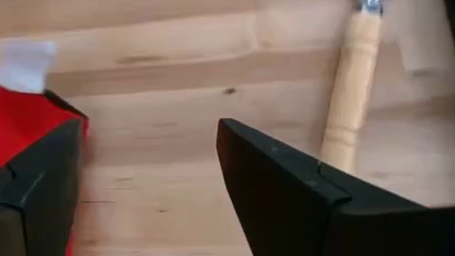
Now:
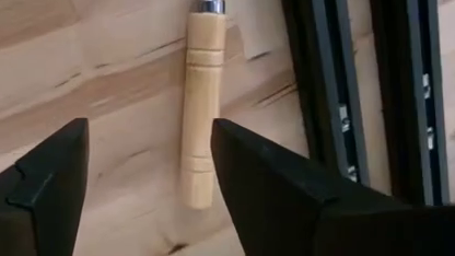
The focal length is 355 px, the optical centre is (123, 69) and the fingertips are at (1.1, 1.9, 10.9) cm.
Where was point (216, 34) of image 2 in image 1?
[369, 30]
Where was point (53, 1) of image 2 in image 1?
out of view
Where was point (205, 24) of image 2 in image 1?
[360, 22]
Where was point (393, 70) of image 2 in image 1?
out of view
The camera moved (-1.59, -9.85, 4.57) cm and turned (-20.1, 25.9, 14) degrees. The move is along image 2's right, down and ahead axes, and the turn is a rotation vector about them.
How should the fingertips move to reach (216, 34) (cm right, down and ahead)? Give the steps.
Same point in image 1: (369, 30)
Lens distortion: small
With the camera's turn undone = (369, 30) rotated by (20.1, -25.9, -14) degrees = (164, -127)
Parallax in y = -127 - 34 = -161 px
Pixels from centre = -127 - 69 = -196 px
Depth = (focal length × move down - pixels from centre × move ahead) / parallax = (355 × (-9.85) - (-196) × 4.57) / (-161) = (-3496.75 - (-895.72)) / (-161) = -2601.03 / (-161) = 16.2 cm
Right of the camera = (x - centre x) × depth / focal length = (216 - 123) × 16.2 / 355 = 4.2 cm
Down from the camera = (y - centre y) × depth / focal length = (34 - 69) × 16.2 / 355 = -1.6 cm
Offset = (right, down, depth) - fingertips = (4.2, -1.6, 16.2) - (1.1, 1.9, 10.9) = (3.1, -3.5, 5.3) cm
Would the fingertips close on that exact spot? no
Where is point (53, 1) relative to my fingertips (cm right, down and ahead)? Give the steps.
Same point in image 1: out of view, so can't triangulate
Estimated depth ≈ 15.2 cm
Right of the camera = (x - centre x) × depth / focal length = (53 - 123) × 15.2 / 355 = -3.0 cm
Down from the camera = (y - centre y) × depth / focal length = (1 - 69) × 15.2 / 355 = -2.9 cm
Offset = (right, down, depth) - fingertips = (-3.0, -2.9, 15.2) - (1.1, 1.9, 10.9) = (-4.1, -4.8, 4.3) cm
Would the fingertips close on that exact spot? no
